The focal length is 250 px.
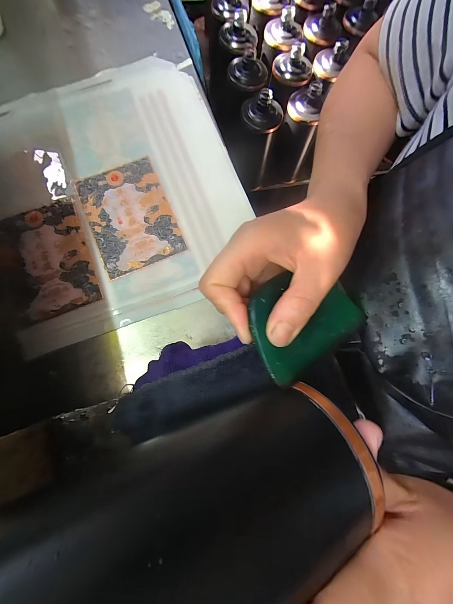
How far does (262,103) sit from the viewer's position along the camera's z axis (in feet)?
1.565

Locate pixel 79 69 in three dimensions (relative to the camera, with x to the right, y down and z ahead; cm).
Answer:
(-21.4, -33.5, 37.4)

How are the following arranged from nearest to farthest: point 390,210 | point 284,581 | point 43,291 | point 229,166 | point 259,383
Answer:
1. point 284,581
2. point 259,383
3. point 390,210
4. point 43,291
5. point 229,166

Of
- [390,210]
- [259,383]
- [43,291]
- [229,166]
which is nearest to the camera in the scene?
[259,383]

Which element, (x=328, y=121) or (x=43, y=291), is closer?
(x=328, y=121)

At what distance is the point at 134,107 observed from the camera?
0.339 meters

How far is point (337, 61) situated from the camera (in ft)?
1.856

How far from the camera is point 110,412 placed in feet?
0.625

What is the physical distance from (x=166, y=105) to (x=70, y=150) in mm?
134

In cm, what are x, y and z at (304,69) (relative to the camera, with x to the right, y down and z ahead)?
(16.1, -48.1, 54.5)

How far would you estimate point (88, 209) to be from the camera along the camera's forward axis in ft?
0.988

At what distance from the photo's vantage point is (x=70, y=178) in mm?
314

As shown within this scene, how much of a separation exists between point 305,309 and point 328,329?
0.040 metres

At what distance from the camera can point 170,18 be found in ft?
1.188

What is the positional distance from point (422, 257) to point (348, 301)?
5.0cm

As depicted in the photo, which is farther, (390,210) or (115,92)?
(115,92)

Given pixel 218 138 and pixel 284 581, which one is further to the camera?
pixel 218 138

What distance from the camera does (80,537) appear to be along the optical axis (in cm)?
8.2

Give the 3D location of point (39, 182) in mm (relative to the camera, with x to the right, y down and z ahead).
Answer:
(-225, -143, 305)

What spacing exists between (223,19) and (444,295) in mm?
760

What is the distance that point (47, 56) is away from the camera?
14.70 inches

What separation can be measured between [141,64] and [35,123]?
0.524 feet

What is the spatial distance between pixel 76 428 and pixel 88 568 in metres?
0.132
